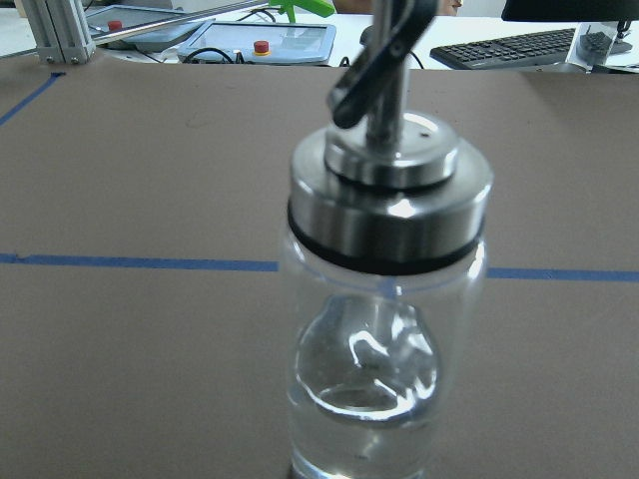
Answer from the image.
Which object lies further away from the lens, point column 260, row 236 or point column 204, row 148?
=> point column 204, row 148
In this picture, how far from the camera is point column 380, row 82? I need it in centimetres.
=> 14.8
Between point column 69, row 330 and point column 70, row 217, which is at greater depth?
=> point column 70, row 217
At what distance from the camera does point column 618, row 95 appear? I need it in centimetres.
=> 57.9
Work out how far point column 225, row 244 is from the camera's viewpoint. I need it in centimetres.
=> 34.5
